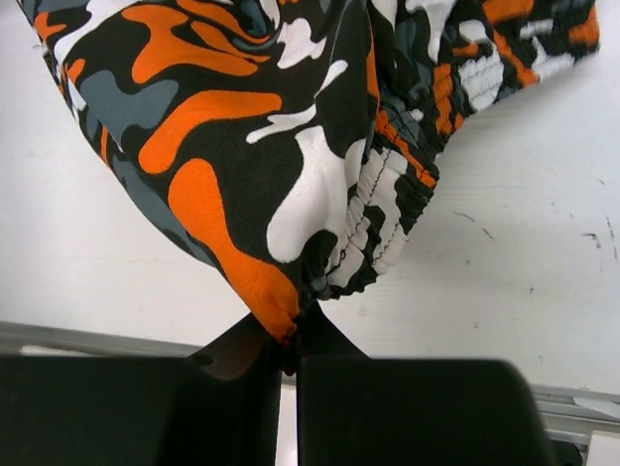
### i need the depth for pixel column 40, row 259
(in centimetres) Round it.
43 centimetres

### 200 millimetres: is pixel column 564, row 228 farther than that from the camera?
Yes

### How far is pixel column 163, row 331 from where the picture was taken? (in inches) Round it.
16 inches

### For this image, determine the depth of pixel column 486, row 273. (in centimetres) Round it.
30 centimetres

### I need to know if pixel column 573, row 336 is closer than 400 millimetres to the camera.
Yes

